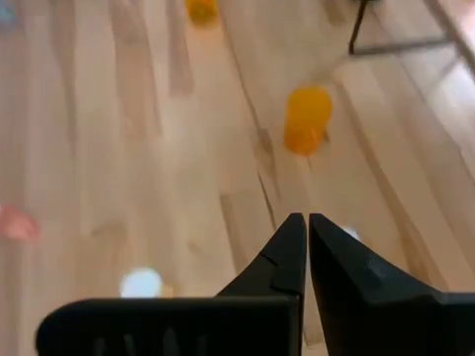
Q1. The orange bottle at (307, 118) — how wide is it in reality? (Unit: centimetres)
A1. In reality, the orange bottle at (307, 118) is 4.1 cm wide.

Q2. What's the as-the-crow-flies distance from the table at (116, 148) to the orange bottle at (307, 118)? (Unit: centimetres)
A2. A string stretched from the table at (116, 148) to the orange bottle at (307, 118) would measure 20.1 cm.

